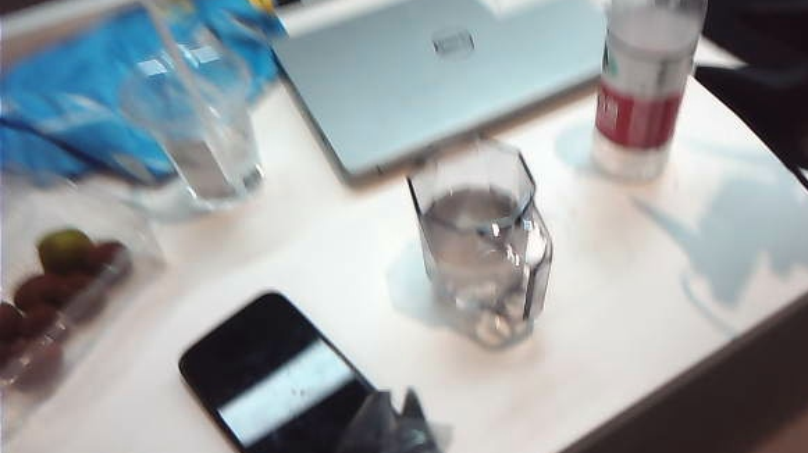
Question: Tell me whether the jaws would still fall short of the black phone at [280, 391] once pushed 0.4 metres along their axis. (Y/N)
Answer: N

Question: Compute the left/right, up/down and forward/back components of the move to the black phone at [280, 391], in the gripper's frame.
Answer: left: 0.106 metres / down: 0.245 metres / forward: 0.219 metres

